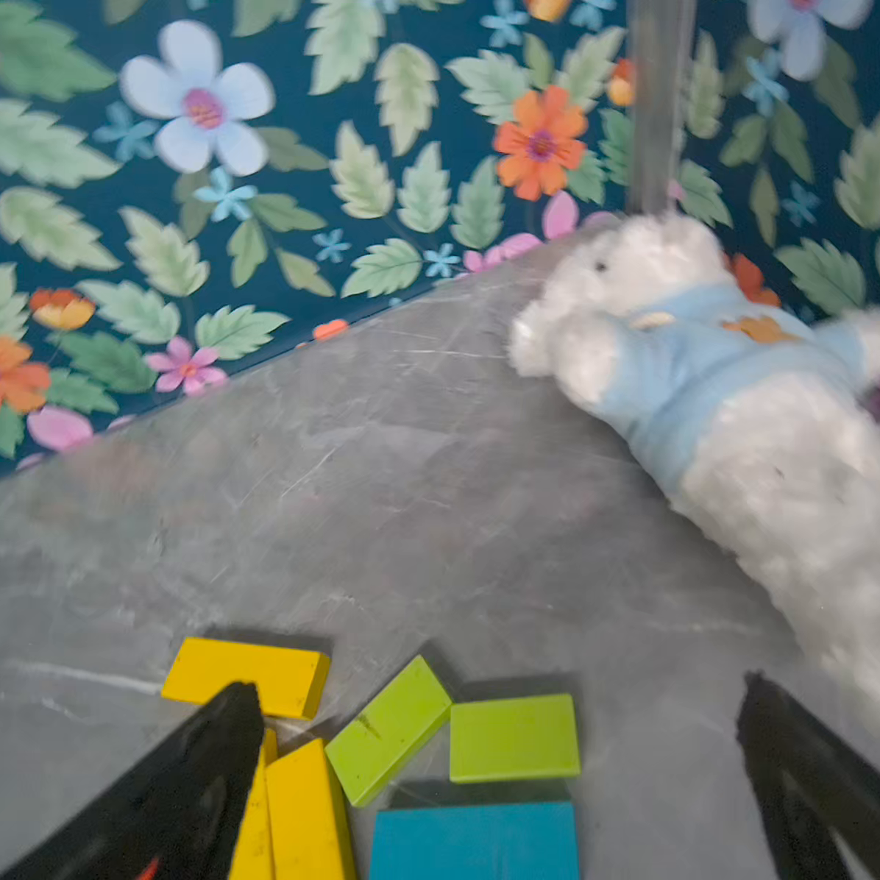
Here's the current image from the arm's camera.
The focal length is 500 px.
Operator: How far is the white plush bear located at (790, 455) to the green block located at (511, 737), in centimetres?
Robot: 17.0 cm
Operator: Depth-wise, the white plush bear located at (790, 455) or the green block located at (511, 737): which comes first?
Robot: the white plush bear
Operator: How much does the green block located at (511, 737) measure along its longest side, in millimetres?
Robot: 61 mm
